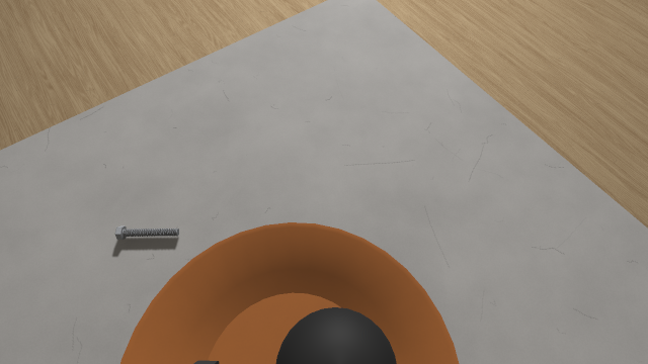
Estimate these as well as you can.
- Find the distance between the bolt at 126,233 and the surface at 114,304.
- About 4.3 centimetres
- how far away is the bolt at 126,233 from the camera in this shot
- About 23.9 centimetres
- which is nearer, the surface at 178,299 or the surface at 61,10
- The surface at 178,299
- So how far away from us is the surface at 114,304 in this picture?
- About 22.4 centimetres
